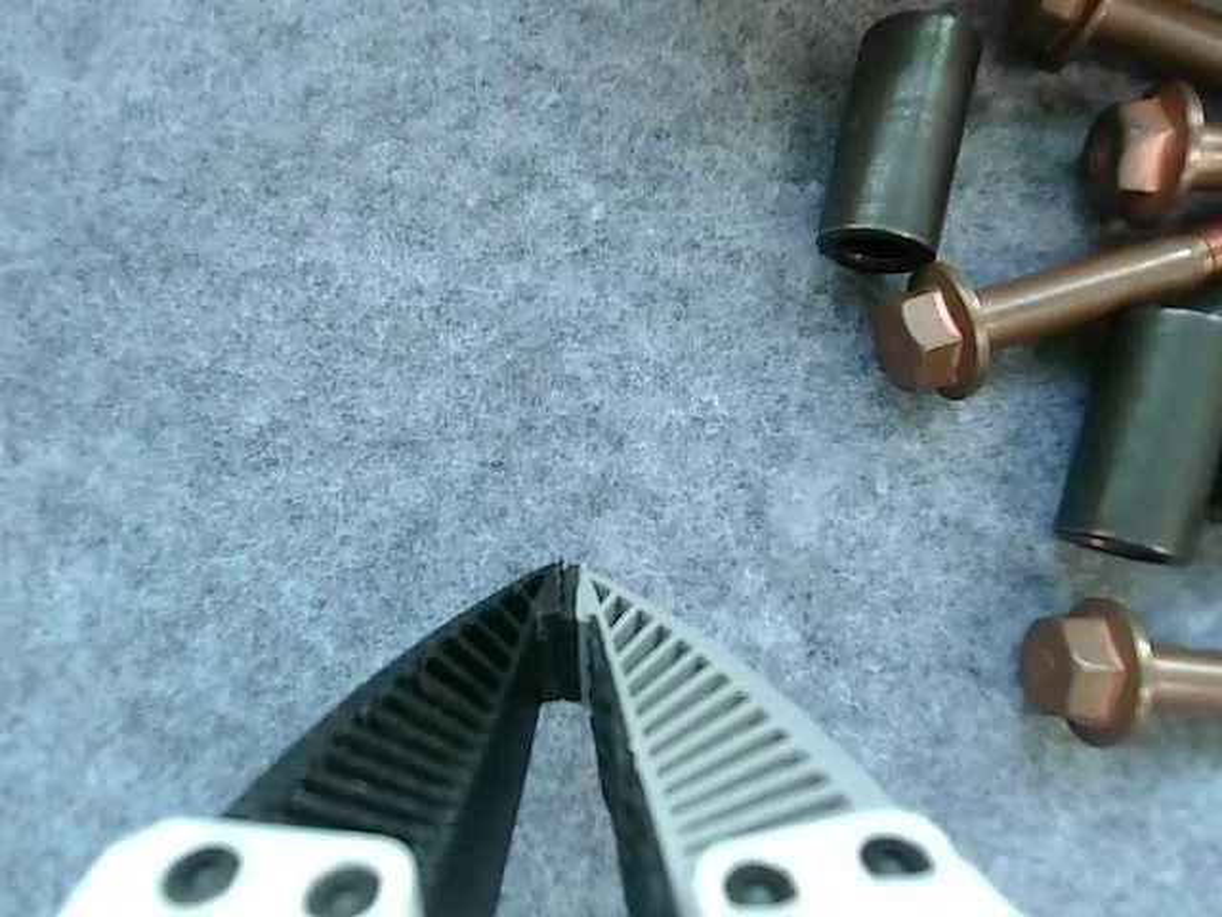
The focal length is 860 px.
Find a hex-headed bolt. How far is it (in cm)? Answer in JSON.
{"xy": [1072, 669], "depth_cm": 11.1}
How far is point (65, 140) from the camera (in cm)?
13.0
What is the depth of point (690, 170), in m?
0.128
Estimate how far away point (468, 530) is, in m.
0.125
